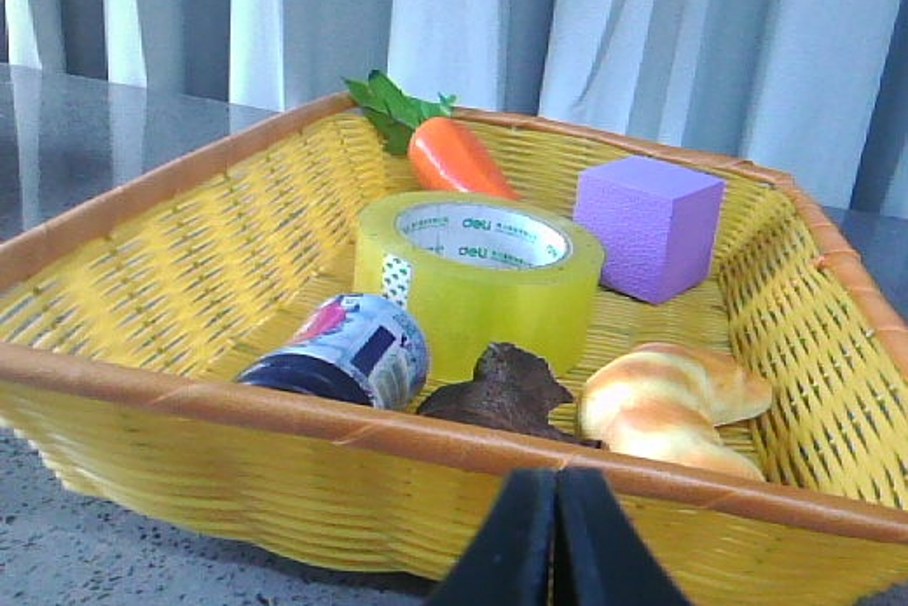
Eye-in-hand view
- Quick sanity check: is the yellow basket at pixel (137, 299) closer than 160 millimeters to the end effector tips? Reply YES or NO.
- NO
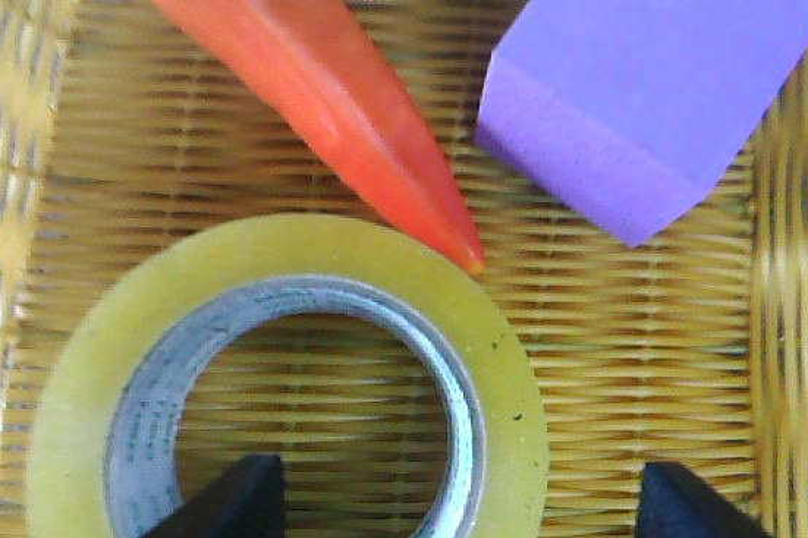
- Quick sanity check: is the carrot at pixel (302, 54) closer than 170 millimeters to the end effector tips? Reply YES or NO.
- YES
